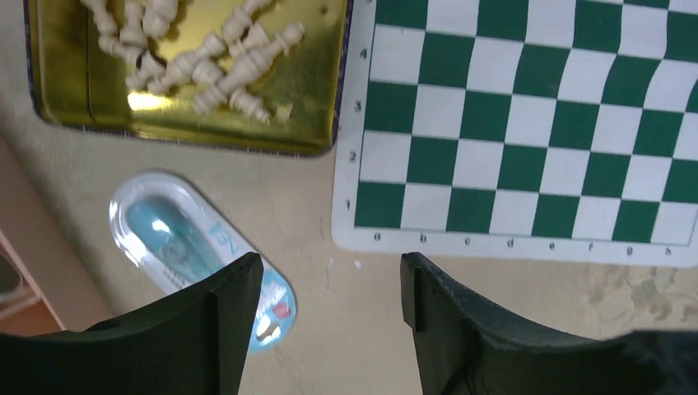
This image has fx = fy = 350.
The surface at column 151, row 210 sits 24.7 cm from the camera.
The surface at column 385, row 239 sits 28.3 cm from the camera.
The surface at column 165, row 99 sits 24.2 cm from the camera.
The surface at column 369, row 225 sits 28.0 cm from the camera.
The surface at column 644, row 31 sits 26.7 cm from the camera.
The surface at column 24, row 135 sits 24.5 cm from the camera.
